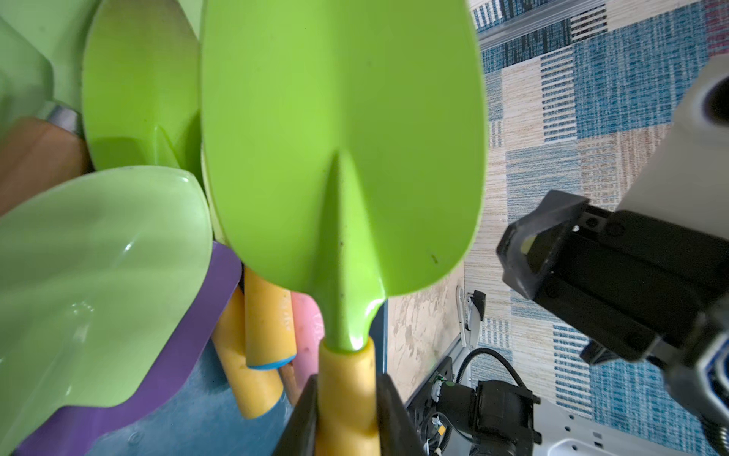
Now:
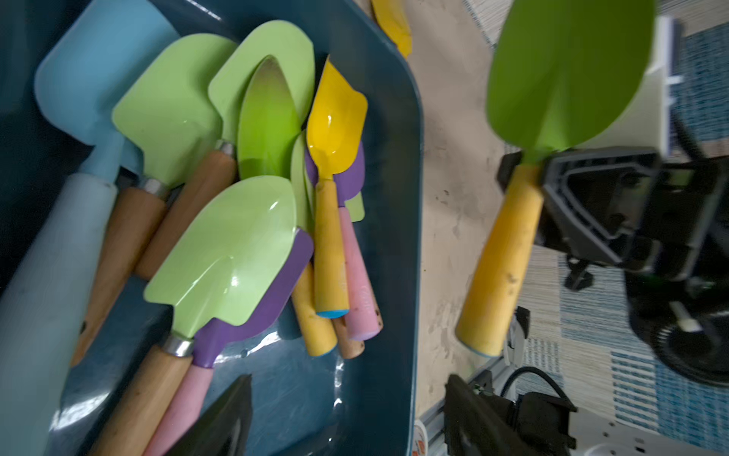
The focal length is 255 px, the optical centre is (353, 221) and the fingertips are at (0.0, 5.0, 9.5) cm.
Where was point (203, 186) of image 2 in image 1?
[9, 178]
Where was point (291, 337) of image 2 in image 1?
[217, 389]
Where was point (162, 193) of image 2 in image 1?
out of view
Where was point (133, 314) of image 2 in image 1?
out of view
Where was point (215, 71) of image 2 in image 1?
out of view
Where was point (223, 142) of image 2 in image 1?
[55, 106]
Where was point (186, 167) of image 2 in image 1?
out of view
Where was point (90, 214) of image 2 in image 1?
out of view
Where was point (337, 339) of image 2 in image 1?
[284, 386]
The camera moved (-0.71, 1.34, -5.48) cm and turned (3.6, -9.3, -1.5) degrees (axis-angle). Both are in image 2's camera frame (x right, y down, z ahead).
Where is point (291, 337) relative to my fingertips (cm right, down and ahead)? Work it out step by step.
In image 1: (217, 389)
Lens distortion: small
Without the rotation = (217, 389) rotated by (-3.6, 9.3, 1.5) degrees = (258, 397)
Parallax in y = 397 - 337 = 60 px
Pixels from centre = 397 - 221 = 176 px
Depth = (focal length · move down - pixels from centre · move ahead) / parallax = (255 · 1.34 - 176 · (-5.48)) / 60 = (341.7 - (-964.48)) / 60 = 1306.18 / 60 = 21.8 cm
Right of the camera ≈ -5.3 cm
Down from the camera ≈ 9.3 cm
From the fingertips = (right, down, depth) - fingertips = (-5.3, 9.3, 21.8) - (0.0, 5.0, 9.5) = (-5.3, 4.3, 12.3) cm
Between the fingers? no
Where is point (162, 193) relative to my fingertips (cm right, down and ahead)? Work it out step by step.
In image 1: out of view, so can't triangulate
Depth by eye ≈ 14.3 cm
Right of the camera = (x - centre x) · depth / focal length = (162 - 353) · 14.3 / 255 = -10.7 cm
Down from the camera = (y - centre y) · depth / focal length = (193 - 221) · 14.3 / 255 = -1.6 cm
From the fingertips = (right, down, depth) - fingertips = (-10.7, -1.6, 14.3) - (0.0, 5.0, 9.5) = (-10.7, -6.6, 4.8) cm
Between the fingers? no
